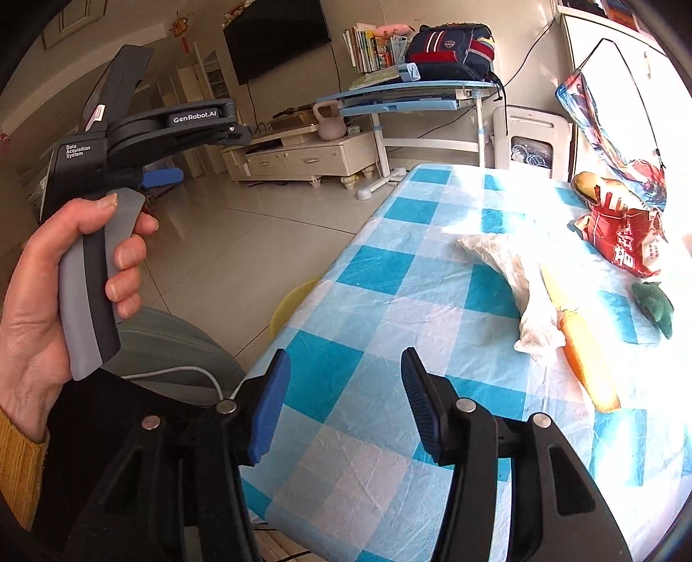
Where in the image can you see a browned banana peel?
(601,185)

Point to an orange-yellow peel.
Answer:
(588,363)

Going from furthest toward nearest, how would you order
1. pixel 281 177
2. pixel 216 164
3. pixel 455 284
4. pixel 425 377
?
pixel 216 164 → pixel 281 177 → pixel 455 284 → pixel 425 377

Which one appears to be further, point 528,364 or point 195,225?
point 195,225

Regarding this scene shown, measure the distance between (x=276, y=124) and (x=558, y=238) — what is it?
1.956 meters

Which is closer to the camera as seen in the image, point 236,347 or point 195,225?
point 236,347

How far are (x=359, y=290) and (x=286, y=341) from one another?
0.073 m

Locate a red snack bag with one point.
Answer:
(623,241)

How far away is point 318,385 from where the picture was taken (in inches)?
6.50

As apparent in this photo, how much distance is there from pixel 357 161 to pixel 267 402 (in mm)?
1558

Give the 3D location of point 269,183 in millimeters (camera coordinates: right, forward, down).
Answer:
(-649, 2065, -906)

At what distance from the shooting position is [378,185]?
56.09 inches

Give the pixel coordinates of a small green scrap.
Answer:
(655,302)

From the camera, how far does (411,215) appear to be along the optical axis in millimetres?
294

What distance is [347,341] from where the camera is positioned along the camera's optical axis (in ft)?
0.612

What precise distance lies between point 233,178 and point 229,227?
111.4cm

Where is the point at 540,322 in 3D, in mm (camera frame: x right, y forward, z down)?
(124, 135, 20)

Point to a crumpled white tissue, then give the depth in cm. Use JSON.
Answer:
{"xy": [519, 281], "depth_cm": 16.2}

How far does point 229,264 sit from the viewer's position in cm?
121.4

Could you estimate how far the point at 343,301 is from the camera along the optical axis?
21.7 cm

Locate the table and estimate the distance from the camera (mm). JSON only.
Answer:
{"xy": [346, 453], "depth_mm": 128}

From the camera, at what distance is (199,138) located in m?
0.132

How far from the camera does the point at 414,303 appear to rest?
0.655ft
